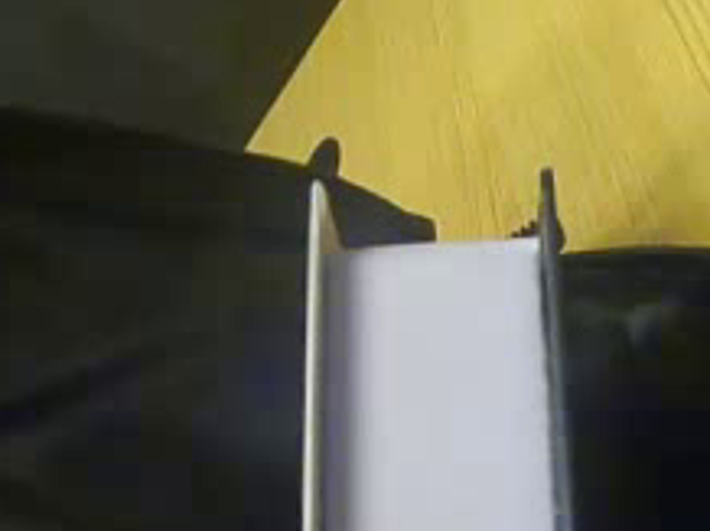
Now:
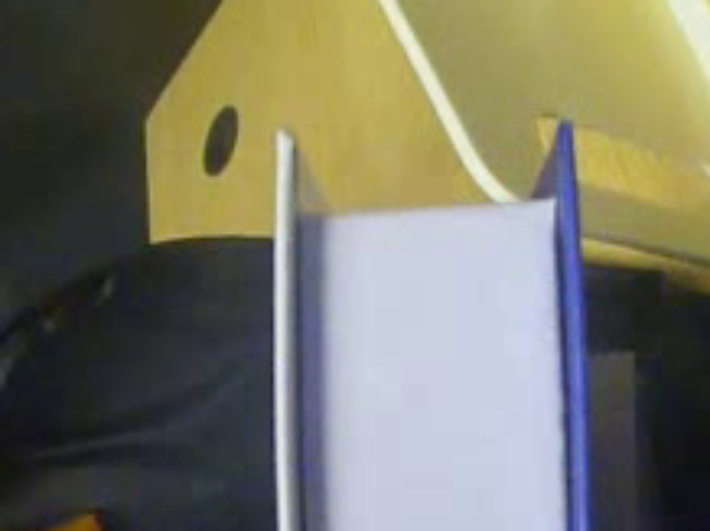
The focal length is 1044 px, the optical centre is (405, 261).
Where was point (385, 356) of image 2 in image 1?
moved
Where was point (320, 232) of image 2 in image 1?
moved
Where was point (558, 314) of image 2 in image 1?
moved
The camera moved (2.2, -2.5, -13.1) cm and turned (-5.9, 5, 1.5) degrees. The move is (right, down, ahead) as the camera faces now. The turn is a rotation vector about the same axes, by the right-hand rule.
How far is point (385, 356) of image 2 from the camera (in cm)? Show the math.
Match in image 1: it moved, so can't triangulate
Depth by eye ≈ 12.2 cm
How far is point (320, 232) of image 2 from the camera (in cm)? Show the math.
Match in image 1: it moved, so can't triangulate
Depth by eye ≈ 12.6 cm
